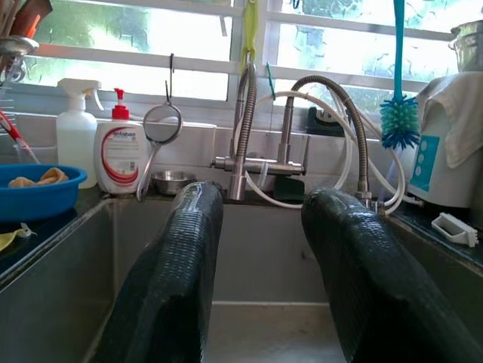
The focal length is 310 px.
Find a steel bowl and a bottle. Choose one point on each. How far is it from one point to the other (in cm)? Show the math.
Steel bowl: pixel (168, 181), depth ≈ 56.1 cm
Bottle: pixel (121, 147), depth ≈ 54.1 cm
Offset in the image plane ≈ 9.9 cm
Depth offset = 56.1 - 54.1 = 2.0 cm
Distance = √(offset in the image plane² + depth offset²) = √(9.9² + 2.0²) = 10.1 cm
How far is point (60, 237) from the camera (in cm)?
37.7
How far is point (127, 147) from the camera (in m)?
0.544
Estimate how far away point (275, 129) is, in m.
0.622
